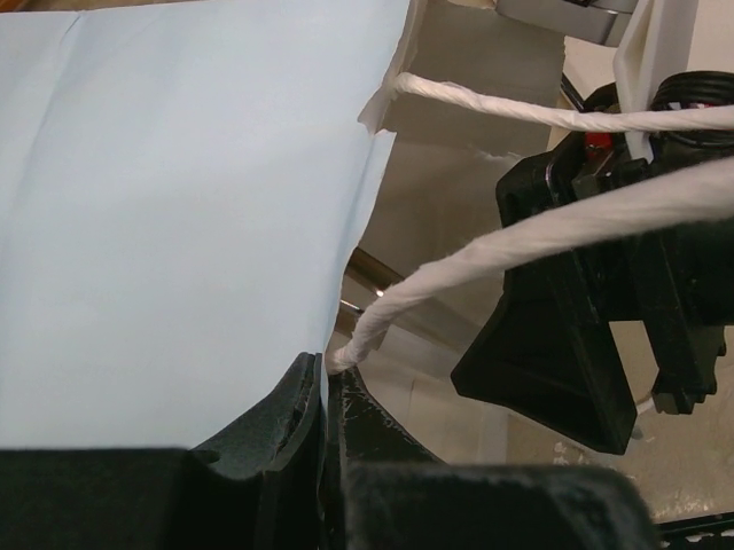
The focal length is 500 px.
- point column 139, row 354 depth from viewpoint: 7.4 inches.
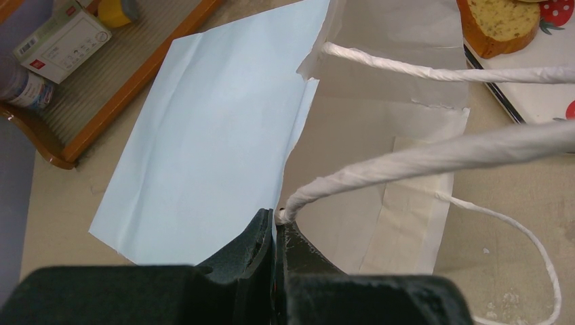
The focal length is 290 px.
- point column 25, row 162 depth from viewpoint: 17.4 inches.
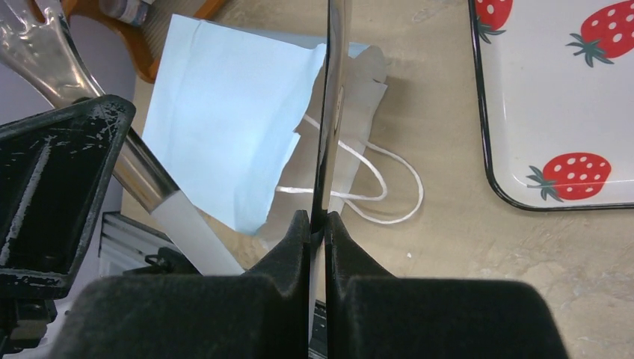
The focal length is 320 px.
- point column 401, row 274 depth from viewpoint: 15.1 inches.
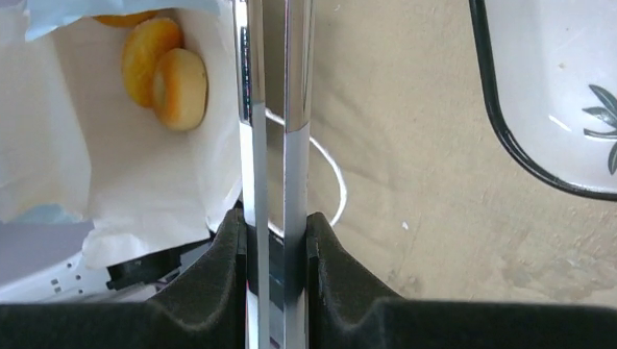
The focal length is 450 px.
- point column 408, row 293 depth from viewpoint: 13.5 inches.
